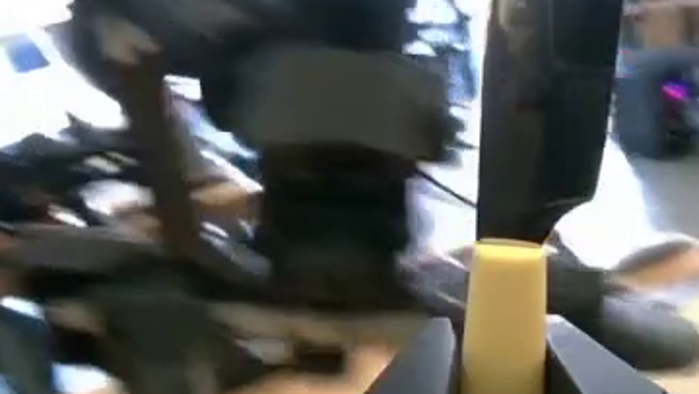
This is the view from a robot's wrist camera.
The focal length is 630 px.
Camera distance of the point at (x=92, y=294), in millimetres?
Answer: about 213 millimetres
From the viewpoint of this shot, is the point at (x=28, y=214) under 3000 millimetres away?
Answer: yep
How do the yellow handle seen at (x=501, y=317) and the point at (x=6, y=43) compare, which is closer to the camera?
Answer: the yellow handle seen at (x=501, y=317)
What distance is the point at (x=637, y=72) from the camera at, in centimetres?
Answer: about 347.8 centimetres
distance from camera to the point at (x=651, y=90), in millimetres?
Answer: about 3397 millimetres
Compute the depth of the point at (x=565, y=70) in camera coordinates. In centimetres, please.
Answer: about 9.4 centimetres
